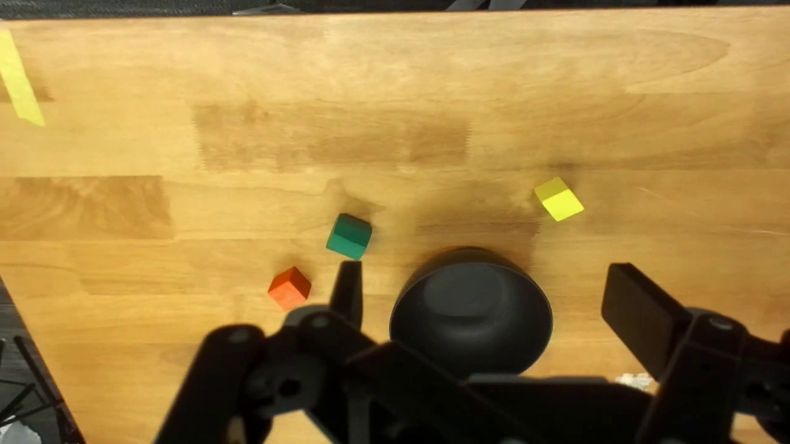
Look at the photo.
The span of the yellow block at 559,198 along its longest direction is 4.3 centimetres.
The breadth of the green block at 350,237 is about 3.9 centimetres.
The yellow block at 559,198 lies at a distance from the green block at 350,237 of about 21.1 centimetres.
